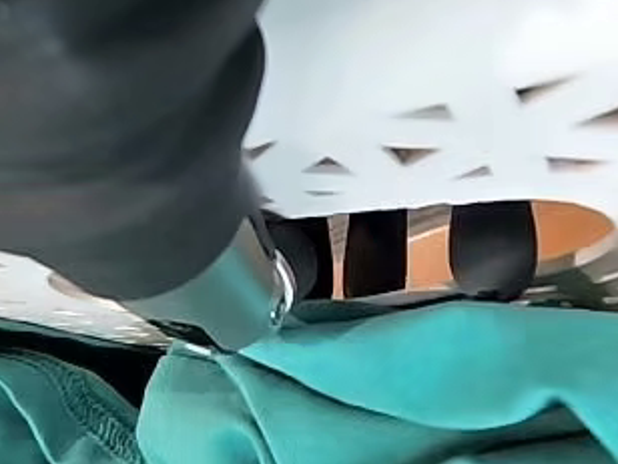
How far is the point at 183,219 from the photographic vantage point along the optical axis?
0.06 m

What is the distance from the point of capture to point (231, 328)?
0.09 metres

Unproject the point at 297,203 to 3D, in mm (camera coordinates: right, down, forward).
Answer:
(-2, -4, 89)

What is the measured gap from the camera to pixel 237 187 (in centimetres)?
7.0

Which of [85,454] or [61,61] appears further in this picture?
[85,454]

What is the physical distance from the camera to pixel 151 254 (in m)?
0.06

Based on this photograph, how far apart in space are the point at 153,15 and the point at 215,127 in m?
0.01

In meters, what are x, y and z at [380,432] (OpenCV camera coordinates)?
(0.012, 0.033, 0.102)

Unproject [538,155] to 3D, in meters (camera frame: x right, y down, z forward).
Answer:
(0.026, -0.009, 0.072)

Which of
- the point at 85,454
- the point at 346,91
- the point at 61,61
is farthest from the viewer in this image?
the point at 85,454

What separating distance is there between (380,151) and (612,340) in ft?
0.12

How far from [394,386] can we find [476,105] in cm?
4.7

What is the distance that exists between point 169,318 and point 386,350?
0.03 meters

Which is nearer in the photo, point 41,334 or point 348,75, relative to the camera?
point 348,75

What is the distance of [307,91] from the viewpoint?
0.214 feet

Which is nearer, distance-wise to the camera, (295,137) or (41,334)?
(295,137)

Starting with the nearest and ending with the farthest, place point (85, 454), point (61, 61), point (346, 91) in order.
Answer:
point (61, 61) < point (346, 91) < point (85, 454)

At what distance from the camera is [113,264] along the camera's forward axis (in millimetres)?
64

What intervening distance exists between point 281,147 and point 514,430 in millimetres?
52

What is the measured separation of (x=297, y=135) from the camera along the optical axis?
0.239 ft

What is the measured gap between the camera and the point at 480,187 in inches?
3.20

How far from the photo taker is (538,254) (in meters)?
0.12

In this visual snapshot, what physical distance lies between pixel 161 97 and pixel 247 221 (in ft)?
0.10
